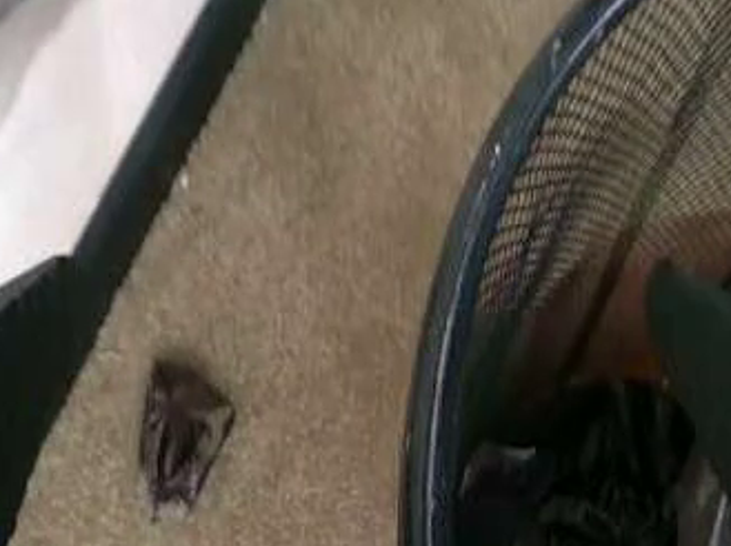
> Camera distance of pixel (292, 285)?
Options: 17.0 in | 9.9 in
17.0 in
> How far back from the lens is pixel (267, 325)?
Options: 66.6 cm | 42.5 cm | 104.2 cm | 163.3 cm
42.5 cm
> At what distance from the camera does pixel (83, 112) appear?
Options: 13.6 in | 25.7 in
13.6 in
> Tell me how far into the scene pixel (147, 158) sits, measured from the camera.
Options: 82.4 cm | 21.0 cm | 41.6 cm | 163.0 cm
41.6 cm
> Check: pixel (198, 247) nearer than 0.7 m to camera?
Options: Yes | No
Yes
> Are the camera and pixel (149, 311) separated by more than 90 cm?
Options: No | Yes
No
